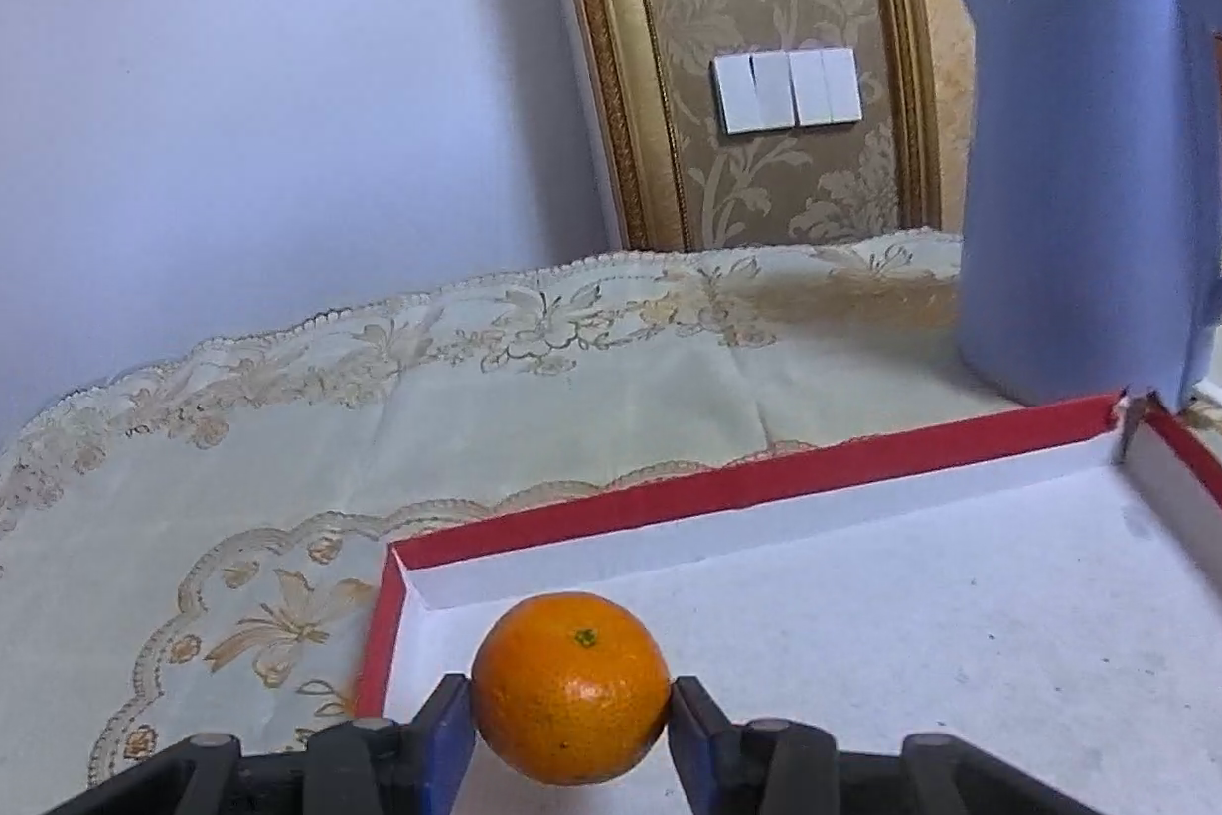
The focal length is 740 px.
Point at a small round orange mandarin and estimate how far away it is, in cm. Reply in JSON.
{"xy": [570, 674], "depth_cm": 13.5}
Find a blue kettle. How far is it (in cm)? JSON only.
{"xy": [1094, 176], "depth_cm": 24.0}
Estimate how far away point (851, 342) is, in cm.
40.1
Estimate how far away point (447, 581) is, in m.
0.28
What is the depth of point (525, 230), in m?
0.85
